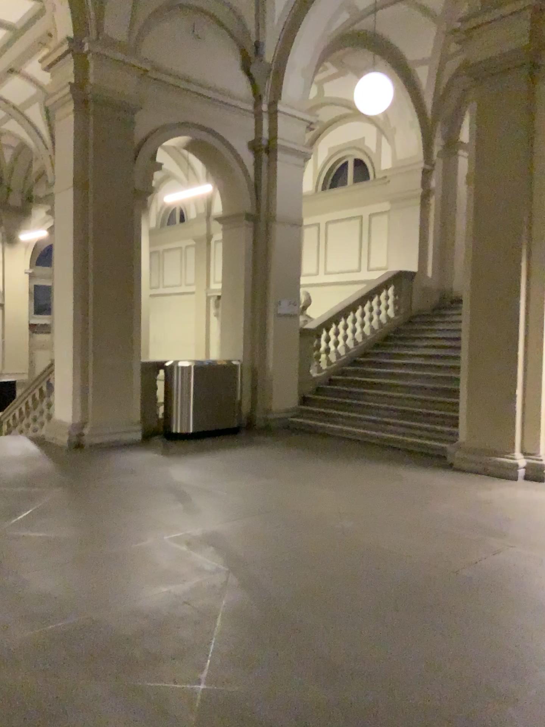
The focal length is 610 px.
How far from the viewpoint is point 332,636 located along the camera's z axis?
276 cm

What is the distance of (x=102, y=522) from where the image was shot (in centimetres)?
431

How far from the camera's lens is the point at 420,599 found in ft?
10.4

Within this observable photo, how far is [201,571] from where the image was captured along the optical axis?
3490mm

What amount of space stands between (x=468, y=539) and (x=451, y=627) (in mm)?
1314

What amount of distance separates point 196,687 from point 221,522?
6.59ft

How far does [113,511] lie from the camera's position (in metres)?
4.57

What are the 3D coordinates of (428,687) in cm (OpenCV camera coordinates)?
(62, 131, 240)

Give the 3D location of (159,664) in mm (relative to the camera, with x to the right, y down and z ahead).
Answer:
(-466, 1280, 2512)

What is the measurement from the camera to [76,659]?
8.31 feet

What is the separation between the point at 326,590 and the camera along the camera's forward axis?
3258 mm

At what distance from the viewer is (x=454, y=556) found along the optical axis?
3789 millimetres

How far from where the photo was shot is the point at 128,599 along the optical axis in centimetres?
311

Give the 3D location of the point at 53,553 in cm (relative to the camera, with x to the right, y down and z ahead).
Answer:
(-133, 121, 371)
